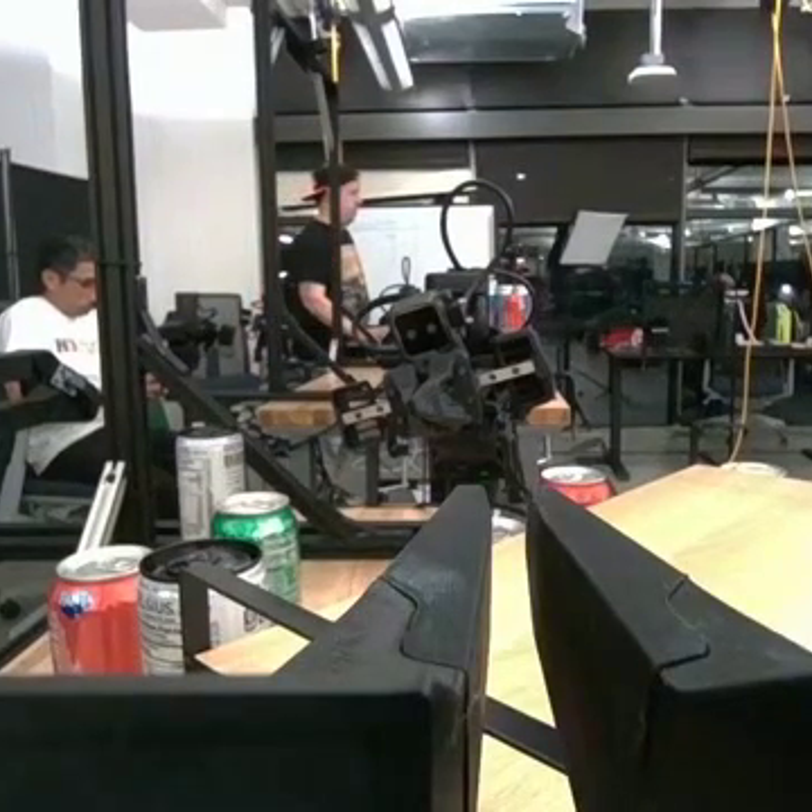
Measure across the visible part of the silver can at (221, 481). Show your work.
True size ≈ 5.5 cm
Edge pixels: (179, 481), (244, 481)
Size in pixels = 244 - 179 = 65 px
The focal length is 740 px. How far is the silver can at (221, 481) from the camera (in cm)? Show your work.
Distance from the camera = focal length * true size / size in pixels = 740 * 5.5 / 65 = 62.6 cm
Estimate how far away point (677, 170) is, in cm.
415.9
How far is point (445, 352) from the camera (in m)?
0.595
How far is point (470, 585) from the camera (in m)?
0.074
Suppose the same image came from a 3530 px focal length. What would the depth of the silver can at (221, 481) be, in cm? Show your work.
Distance from the camera = focal length * true size / size in pixels = 3530 * 5.5 / 65 = 298.7 cm
